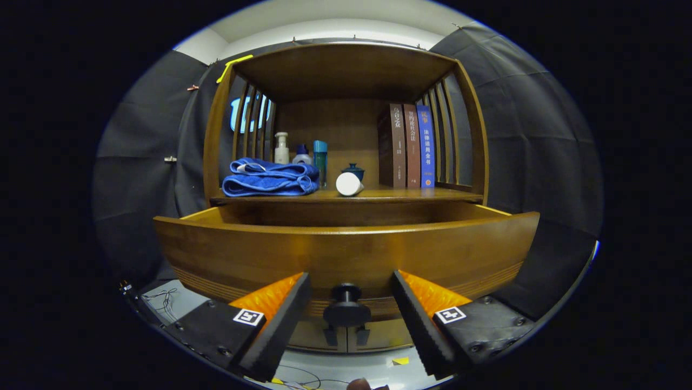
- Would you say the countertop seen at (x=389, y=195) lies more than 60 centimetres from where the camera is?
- no
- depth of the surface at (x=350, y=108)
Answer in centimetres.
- Looks like 55.4 centimetres.
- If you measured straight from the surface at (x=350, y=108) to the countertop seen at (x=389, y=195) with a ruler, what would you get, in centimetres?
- 46.4 centimetres or so.
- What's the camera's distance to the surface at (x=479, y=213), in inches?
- 9.8 inches or so.
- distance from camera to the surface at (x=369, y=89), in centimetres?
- The camera is 46.6 centimetres from the surface at (x=369, y=89).
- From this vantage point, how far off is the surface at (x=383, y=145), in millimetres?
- It's 516 millimetres away.
